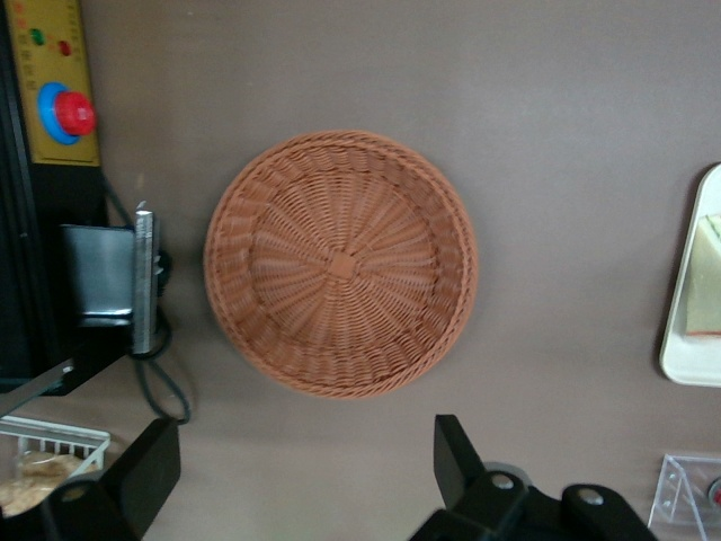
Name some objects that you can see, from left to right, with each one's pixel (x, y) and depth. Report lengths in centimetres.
1. white plastic basket: [88, 445]; 57.0 cm
2. round wicker basket: [339, 264]; 50.5 cm
3. white rectangular plate: [685, 360]; 53.0 cm
4. clear plastic box: [686, 505]; 57.8 cm

